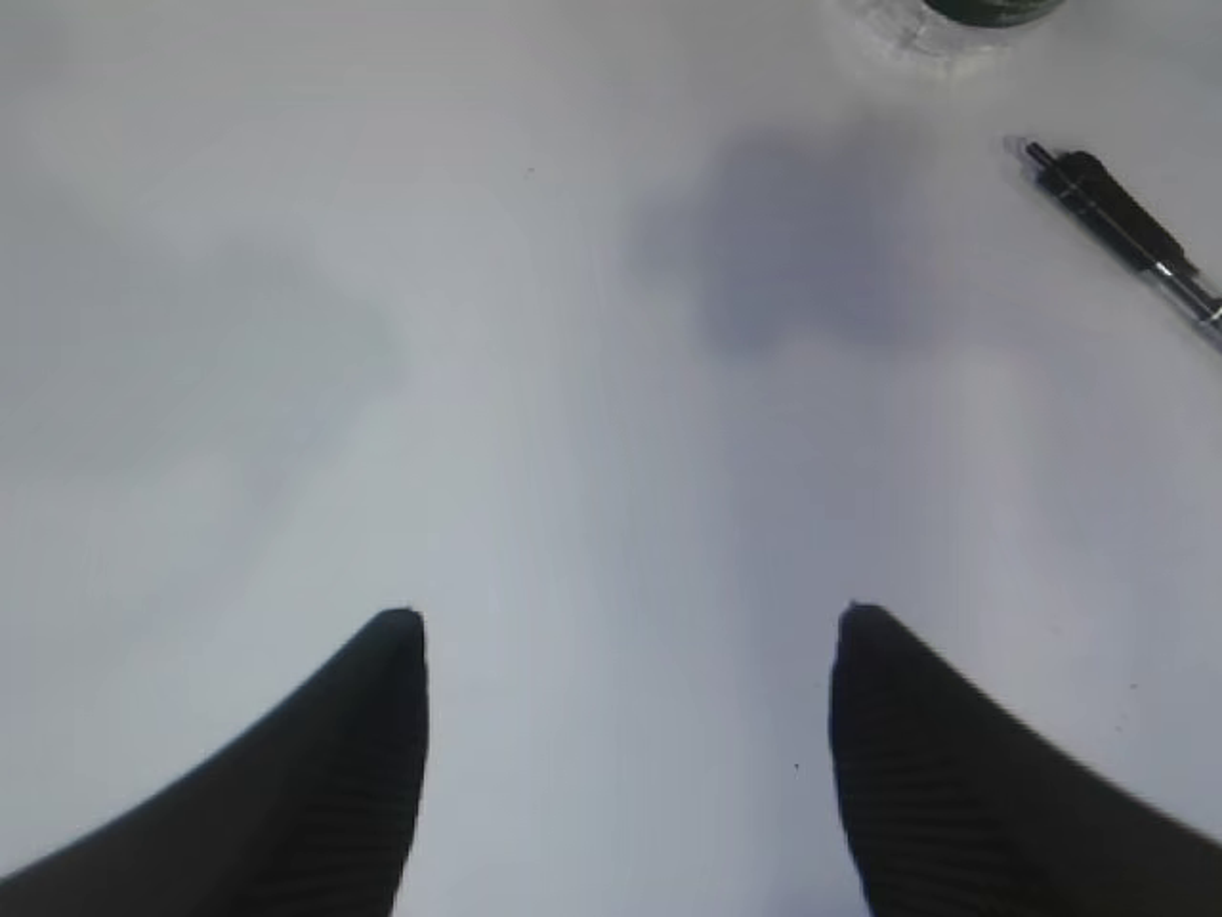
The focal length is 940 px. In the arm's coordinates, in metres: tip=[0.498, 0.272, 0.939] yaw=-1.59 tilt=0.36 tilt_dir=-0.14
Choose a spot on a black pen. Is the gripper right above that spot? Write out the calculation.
Black pen: at (1075, 180)
Where the gripper would land: (595, 526)
Gap right in the image ≈ 0.142 m
Gap up in the image ≈ 0.106 m
Image right, in the arm's axes = (cos(yaw), sin(yaw)) = (cos(-1.59), sin(-1.59)) = (-0.019, -1.000)
Image up, in the arm's axes = (-sin(yaw), cos(yaw)) = (1.000, -0.019)
Move = gap right × image right + gap up × image up = 0.142 × (-0.019, -1.000) + 0.106 × (1.000, -0.019) = (0.103, -0.144) m
New position = tip + move = (0.498, 0.272) + (0.103, -0.144) = (0.601, 0.128) m
Distance to move = √(0.103² + (-0.144)²) = 0.177 m
Lined up (within 0.02 m)? 0.177 ≥ 0.02, so no
